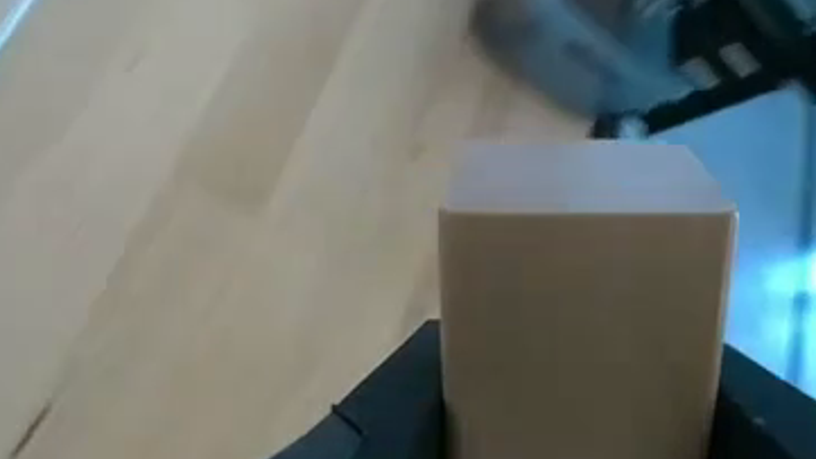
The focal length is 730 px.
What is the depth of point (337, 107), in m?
0.409
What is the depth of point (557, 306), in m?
0.078
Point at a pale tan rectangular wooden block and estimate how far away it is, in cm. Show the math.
Location: (588, 227)
Endpoints: (446, 387), (715, 387)
Span in pixels = 715 − 446 = 269 px
Actual span ≈ 3.0 cm
Distance from the camera = focal length × actual span ÷ span in pixels = 730 × 3.0 ÷ 269 = 8.1 cm
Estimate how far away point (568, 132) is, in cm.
53.9
